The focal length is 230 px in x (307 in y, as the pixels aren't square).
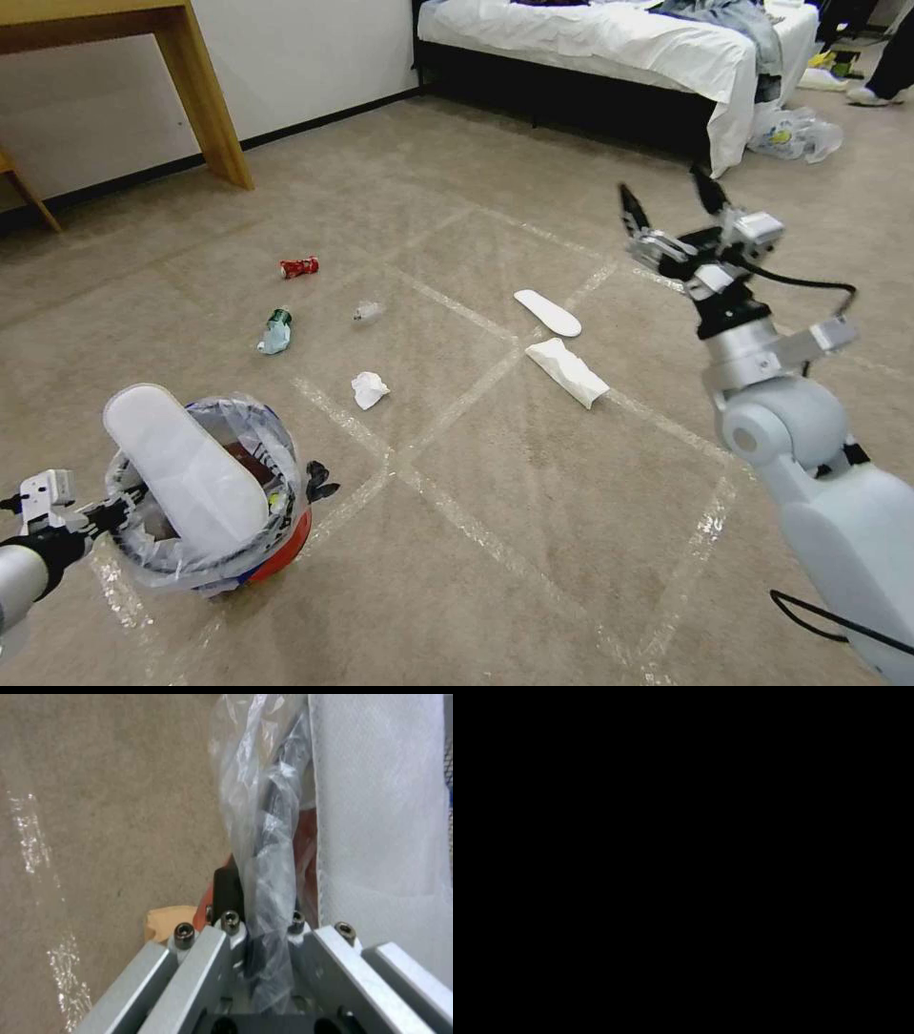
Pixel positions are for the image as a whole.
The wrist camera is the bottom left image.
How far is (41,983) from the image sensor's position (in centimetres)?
36.5

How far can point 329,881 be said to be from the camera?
102mm

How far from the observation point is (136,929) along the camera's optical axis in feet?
1.421

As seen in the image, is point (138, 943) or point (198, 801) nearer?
point (138, 943)

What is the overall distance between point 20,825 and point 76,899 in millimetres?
150

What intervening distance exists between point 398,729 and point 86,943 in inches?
18.25

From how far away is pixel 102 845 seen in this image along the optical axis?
0.464 metres

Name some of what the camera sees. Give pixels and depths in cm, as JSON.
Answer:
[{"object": "slipper", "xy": [377, 811], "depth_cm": 10.1}]

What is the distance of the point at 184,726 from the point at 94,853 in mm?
343

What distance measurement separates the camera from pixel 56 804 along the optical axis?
460 millimetres

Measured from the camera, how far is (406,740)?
0.339 ft

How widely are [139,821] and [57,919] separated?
0.670ft

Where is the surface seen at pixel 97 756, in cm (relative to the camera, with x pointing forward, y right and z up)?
(51.9, -29.1, 17.8)

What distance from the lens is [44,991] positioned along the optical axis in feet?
1.191

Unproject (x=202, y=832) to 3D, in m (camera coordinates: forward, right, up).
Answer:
(0.537, -0.056, 0.052)

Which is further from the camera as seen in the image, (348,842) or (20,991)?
(20,991)

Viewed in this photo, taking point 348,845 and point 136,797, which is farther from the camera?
point 136,797

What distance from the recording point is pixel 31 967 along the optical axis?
0.367m
